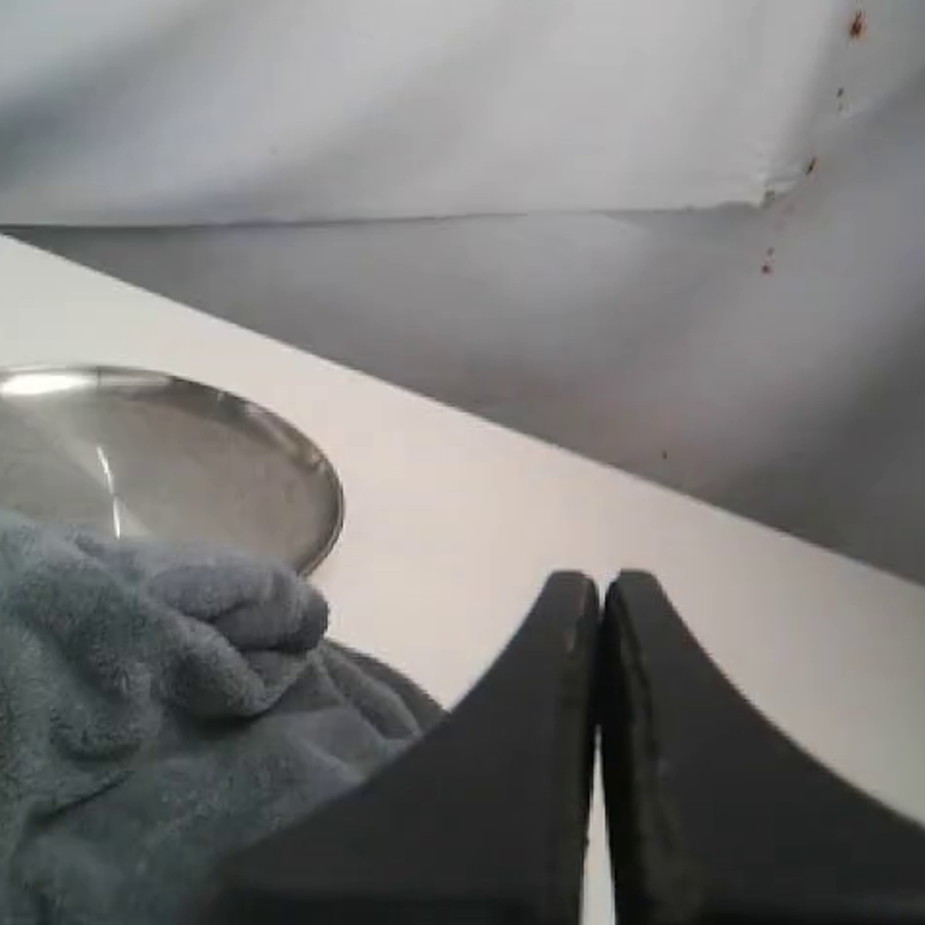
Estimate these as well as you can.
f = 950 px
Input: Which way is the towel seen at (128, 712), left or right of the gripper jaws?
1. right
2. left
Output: 2. left
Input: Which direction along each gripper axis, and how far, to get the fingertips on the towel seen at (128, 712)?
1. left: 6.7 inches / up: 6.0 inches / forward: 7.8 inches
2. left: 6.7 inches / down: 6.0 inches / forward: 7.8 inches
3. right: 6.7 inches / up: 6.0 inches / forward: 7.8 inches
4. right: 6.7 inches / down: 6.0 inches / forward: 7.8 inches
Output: 2. left: 6.7 inches / down: 6.0 inches / forward: 7.8 inches
